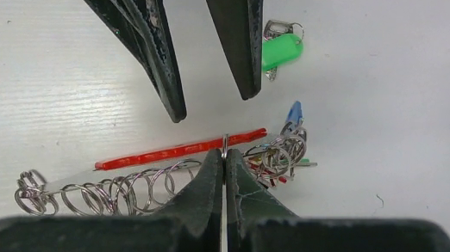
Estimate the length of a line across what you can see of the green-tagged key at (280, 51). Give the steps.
True size: about 2.1 cm
Opposite edges: (274, 38), (285, 62)
Apparent size = sqrt((285 - 274)^2 + (62 - 38)^2) = 26 px
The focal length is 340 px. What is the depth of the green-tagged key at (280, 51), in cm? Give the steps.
Depth = focal length * true size / apparent size = 340 * 2.1 / 26 = 27.5 cm
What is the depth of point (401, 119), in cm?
27.9
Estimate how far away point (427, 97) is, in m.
0.29
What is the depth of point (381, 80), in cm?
28.4
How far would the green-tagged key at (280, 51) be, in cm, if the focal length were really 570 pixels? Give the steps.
Depth = focal length * true size / apparent size = 570 * 2.1 / 26 = 46.0 cm
